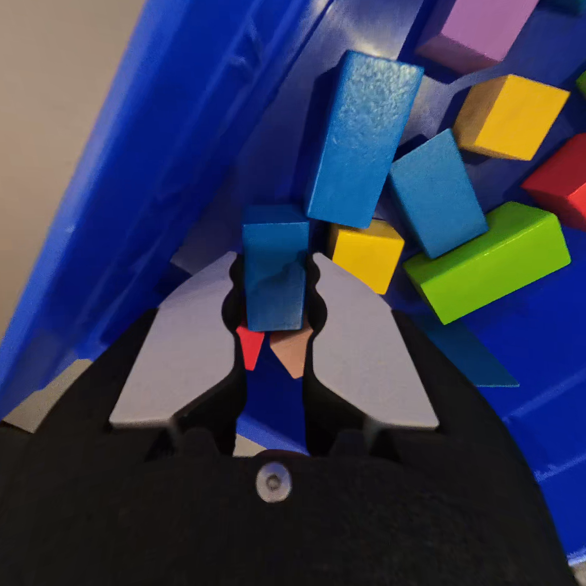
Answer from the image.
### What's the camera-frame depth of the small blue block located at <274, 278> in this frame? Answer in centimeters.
13.8 centimeters.

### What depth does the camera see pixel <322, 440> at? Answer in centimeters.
I'd say 18.6 centimeters.

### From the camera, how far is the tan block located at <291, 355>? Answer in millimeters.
It's about 168 millimeters away.

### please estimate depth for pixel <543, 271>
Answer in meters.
Pixel <543, 271> sits about 0.143 meters away.

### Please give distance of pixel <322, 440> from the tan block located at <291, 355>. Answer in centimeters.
My estimate is 6.1 centimeters.

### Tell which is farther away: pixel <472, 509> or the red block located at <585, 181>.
The red block located at <585, 181> is the farther one.

